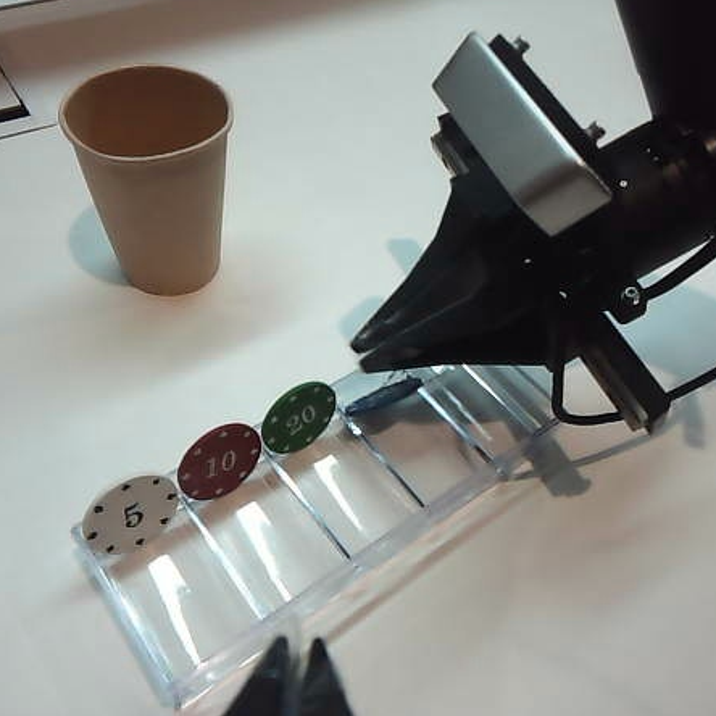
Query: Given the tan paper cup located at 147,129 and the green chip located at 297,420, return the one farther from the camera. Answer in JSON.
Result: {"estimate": "tan paper cup"}
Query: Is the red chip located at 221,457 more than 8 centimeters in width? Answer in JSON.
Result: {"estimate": false}
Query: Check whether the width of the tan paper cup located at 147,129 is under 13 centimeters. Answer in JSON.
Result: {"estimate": true}
